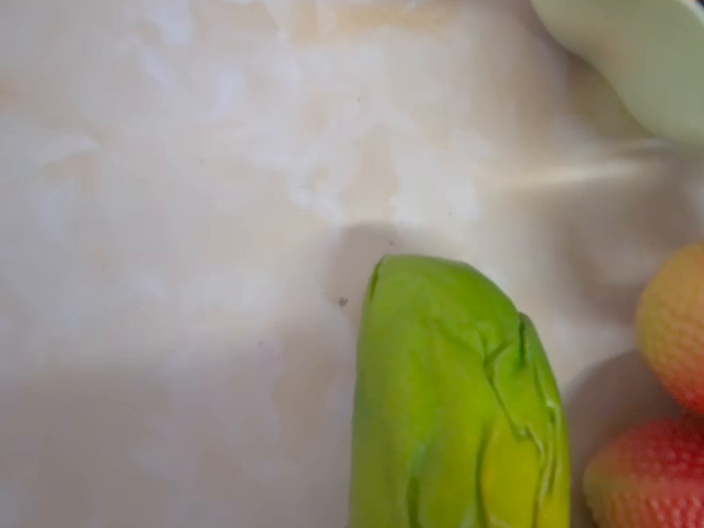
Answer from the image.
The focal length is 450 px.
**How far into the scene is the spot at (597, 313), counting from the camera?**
12.5 centimetres

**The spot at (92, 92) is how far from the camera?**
12.9 centimetres

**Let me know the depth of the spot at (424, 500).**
7.0 centimetres

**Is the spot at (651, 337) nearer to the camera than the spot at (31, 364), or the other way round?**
the spot at (651, 337)

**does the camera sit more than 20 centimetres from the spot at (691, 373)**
no

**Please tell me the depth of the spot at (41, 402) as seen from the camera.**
11.4 centimetres

